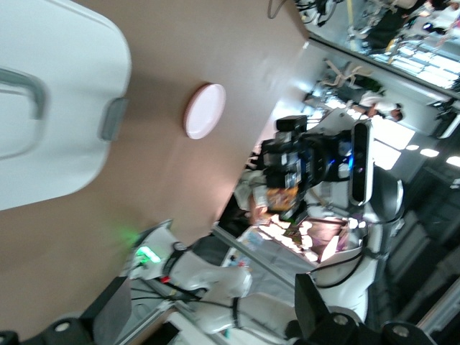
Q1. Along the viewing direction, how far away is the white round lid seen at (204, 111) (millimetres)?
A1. About 878 mm

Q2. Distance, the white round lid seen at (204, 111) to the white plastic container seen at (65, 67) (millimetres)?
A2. About 595 mm

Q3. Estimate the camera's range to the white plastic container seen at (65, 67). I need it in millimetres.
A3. About 296 mm

